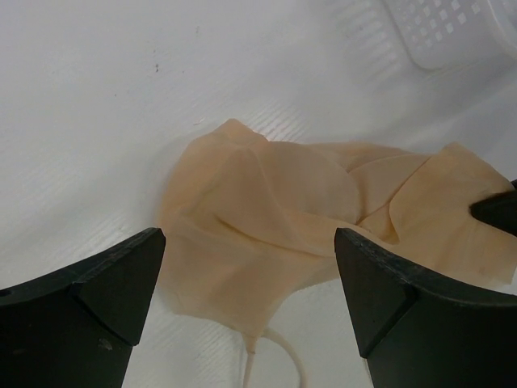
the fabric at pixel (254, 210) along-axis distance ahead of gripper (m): 0.056
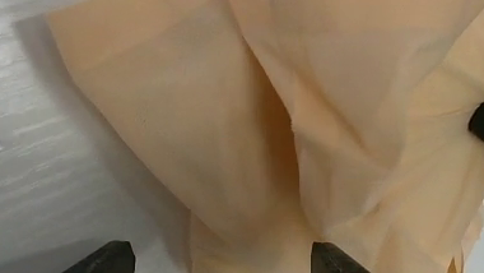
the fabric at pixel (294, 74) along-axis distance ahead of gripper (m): 0.024
